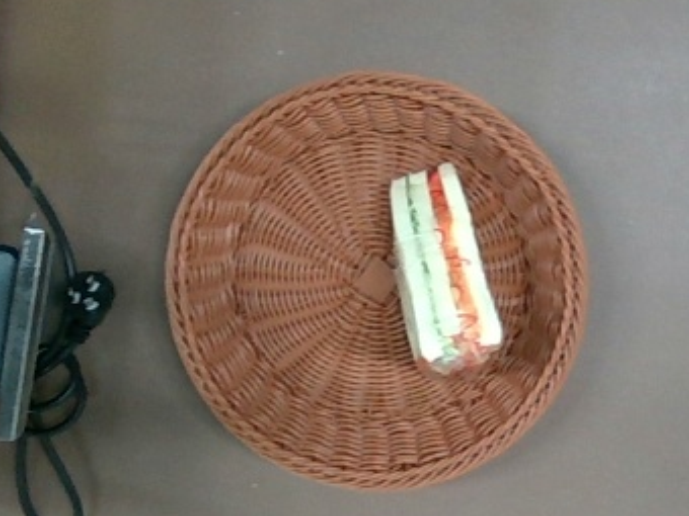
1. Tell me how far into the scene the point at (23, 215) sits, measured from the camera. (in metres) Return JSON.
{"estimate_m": 0.616}
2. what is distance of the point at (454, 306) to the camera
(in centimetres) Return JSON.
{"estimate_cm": 47.4}
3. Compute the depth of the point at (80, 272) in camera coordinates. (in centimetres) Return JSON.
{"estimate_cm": 61.6}
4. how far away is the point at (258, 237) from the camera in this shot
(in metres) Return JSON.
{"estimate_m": 0.587}
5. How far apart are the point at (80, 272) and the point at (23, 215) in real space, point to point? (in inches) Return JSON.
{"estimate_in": 2.3}
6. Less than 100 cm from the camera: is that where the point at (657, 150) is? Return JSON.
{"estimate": true}
